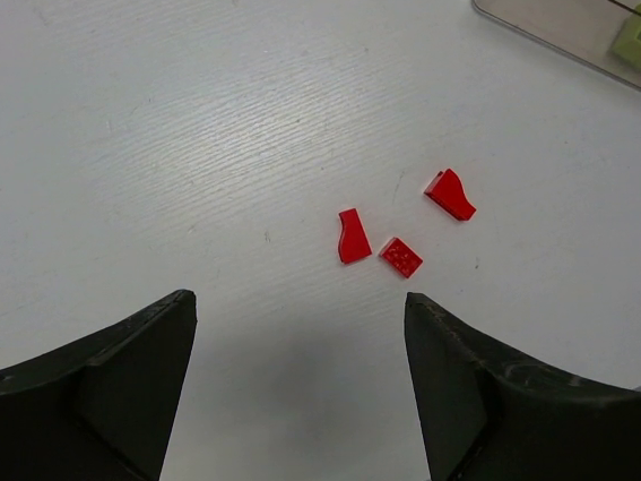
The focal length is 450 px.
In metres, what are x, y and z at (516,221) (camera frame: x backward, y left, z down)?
(-0.307, -0.134, -0.013)

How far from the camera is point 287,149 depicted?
0.291 m

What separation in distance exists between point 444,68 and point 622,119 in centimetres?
13.1

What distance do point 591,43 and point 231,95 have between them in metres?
0.247

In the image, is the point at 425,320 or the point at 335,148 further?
the point at 335,148

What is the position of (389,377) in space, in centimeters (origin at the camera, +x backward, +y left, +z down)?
(-30.3, -4.7, 9.4)

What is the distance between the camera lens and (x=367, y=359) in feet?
0.988

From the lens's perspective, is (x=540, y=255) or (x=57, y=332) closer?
(x=57, y=332)

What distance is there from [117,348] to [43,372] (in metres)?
0.016

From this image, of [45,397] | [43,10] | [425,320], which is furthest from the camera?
[43,10]

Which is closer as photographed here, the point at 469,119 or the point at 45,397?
the point at 45,397

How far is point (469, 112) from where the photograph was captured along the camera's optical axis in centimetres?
30.1

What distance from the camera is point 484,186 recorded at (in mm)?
304

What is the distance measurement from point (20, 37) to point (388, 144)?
241 millimetres

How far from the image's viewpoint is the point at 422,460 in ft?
1.009

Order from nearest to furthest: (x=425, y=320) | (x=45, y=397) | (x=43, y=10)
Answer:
(x=45, y=397), (x=425, y=320), (x=43, y=10)

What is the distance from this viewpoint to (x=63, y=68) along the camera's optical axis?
10.90 inches

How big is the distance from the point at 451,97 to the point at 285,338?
0.642 feet

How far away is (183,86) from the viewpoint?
28.4 cm

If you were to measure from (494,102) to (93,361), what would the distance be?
0.968 ft

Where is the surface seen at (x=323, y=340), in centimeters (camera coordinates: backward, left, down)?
(-29.8, -0.2, 6.7)

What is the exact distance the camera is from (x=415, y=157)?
29.9 cm

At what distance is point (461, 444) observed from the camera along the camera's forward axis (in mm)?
90
